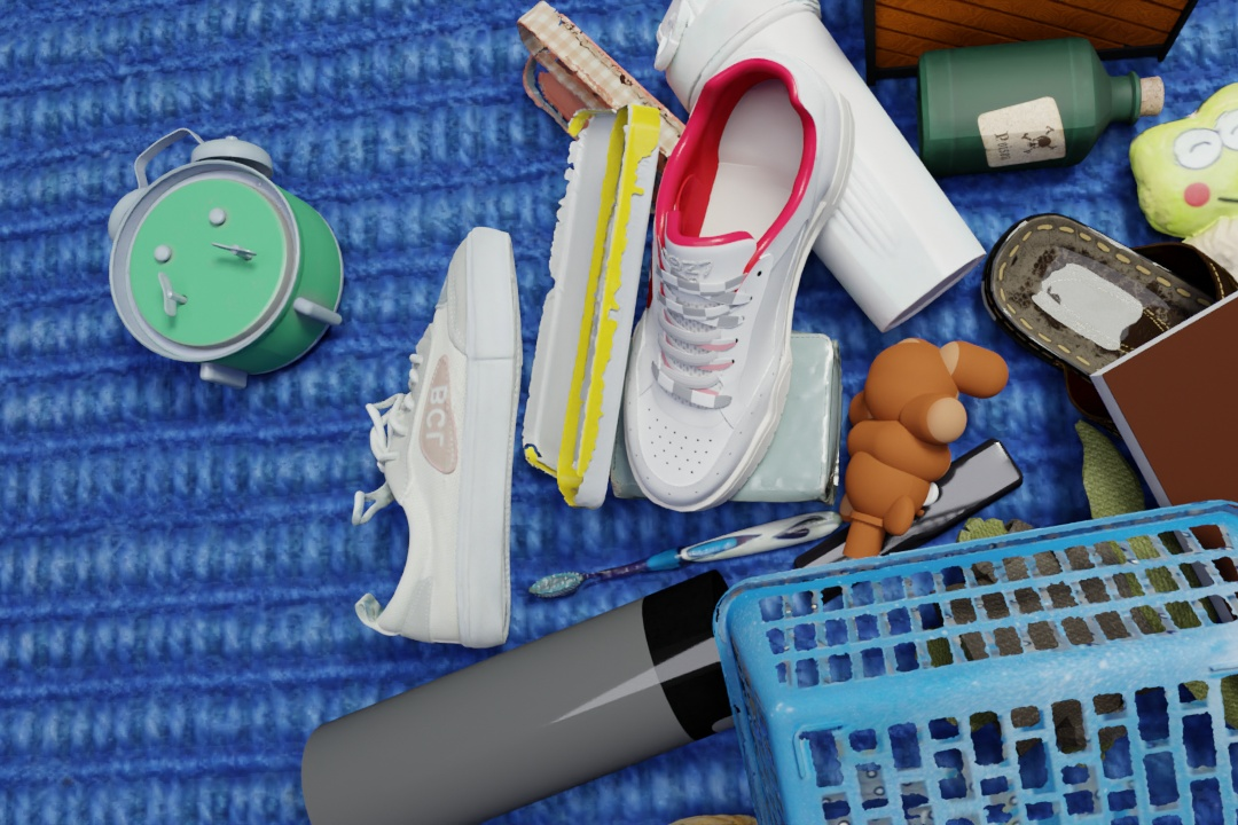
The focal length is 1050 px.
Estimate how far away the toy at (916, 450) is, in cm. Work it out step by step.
Edge pixels: (972, 343), (844, 556)
Actual span parallel to the image plane ≈ 13.5 cm
Apparent span = sqrt((972 - 844)^2 + (556 - 343)^2) = 249 px
Depth = focal length * actual span / apparent span = 1050 * 13.5 / 249 = 56.9 cm
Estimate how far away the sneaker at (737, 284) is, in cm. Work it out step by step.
Edge pixels: (783, 63), (664, 507)
Actual span parallel to the image plane ≈ 22.6 cm
Apparent span = sqrt((783 - 664)^2 + (507 - 63)^2) = 460 px
Depth = focal length * actual span / apparent span = 1050 * 22.6 / 460 = 51.6 cm
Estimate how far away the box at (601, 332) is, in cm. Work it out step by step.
Edge pixels: (629, 105), (565, 500)
Actual span parallel to the image plane ≈ 21.8 cm
Apparent span = sqrt((629 - 565)^2 + (500 - 105)^2) = 400 px
Depth = focal length * actual span / apparent span = 1050 * 21.8 / 400 = 57.2 cm
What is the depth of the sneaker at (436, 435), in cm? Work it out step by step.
Edge pixels: (473, 228), (452, 644)
Actual span parallel to the image plane ≈ 23.7 cm
Apparent span = sqrt((473 - 452)^2 + (644 - 228)^2) = 417 px
Depth = focal length * actual span / apparent span = 1050 * 23.7 / 417 = 59.7 cm
